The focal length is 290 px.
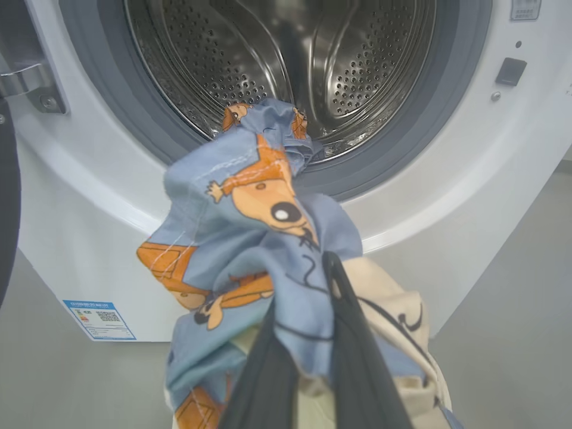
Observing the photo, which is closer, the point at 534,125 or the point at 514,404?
the point at 534,125

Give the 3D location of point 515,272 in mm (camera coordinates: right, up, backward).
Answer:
(579, -149, -675)

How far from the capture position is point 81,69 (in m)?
0.246

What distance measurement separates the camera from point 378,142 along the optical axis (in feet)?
1.020

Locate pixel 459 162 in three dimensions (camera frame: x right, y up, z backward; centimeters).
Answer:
(18.0, 5.4, -28.5)

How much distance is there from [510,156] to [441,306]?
0.246 m

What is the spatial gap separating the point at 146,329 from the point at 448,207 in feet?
1.439

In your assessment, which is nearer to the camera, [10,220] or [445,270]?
[10,220]

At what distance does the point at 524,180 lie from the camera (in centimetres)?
27.4

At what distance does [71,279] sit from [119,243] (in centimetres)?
9.5

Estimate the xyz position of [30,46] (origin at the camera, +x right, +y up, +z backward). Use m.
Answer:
(-0.195, 0.128, -0.232)

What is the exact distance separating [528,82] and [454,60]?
0.073 meters

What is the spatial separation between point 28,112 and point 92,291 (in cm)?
22.0

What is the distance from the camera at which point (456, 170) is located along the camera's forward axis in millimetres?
291

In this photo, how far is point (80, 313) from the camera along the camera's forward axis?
421mm

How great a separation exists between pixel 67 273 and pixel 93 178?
0.465 feet

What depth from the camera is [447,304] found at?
0.407 metres

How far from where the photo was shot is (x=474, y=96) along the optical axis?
24.5cm

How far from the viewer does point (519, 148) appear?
255 millimetres

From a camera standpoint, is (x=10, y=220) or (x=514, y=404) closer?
(x=10, y=220)

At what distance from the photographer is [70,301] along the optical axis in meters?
0.403
